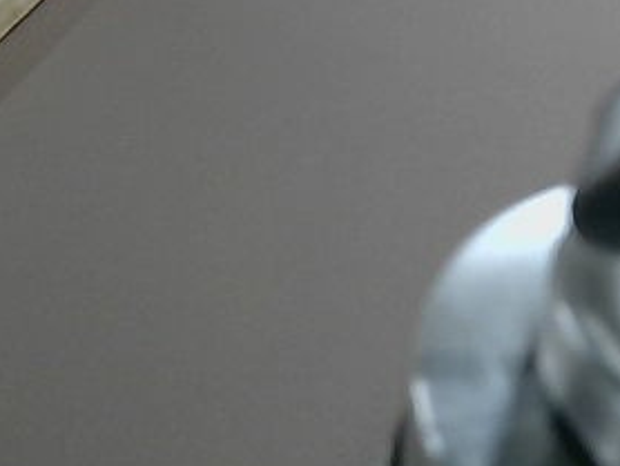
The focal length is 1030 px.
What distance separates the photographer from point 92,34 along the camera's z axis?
425 mm

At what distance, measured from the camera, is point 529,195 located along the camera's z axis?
0.348 metres

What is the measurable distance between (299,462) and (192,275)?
0.077m

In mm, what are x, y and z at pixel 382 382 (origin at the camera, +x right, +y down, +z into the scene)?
(20, 41, 285)

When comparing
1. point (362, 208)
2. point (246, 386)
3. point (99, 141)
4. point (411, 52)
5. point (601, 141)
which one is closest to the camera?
point (601, 141)

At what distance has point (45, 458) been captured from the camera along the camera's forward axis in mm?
268

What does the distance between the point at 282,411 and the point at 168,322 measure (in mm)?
46

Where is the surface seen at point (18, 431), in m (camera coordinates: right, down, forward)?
(-0.072, 0.050, 0.275)

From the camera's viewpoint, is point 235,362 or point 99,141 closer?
point 235,362

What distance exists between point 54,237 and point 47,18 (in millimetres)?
137

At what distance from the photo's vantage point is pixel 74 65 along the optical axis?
40.7cm

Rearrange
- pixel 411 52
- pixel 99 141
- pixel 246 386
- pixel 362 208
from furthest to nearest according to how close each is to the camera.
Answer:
1. pixel 411 52
2. pixel 99 141
3. pixel 362 208
4. pixel 246 386

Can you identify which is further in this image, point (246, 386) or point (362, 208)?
point (362, 208)

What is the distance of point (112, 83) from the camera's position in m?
0.398

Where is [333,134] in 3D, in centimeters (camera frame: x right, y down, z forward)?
(0.9, -3.6, 37.5)

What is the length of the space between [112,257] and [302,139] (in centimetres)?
8.4

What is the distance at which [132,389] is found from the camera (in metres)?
0.285

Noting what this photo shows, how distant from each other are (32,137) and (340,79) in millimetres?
113

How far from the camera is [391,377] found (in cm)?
28.7

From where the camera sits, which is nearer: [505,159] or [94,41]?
[505,159]

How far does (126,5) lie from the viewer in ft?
1.452

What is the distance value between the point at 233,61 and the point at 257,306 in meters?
0.136

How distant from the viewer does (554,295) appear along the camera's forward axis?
0.070m
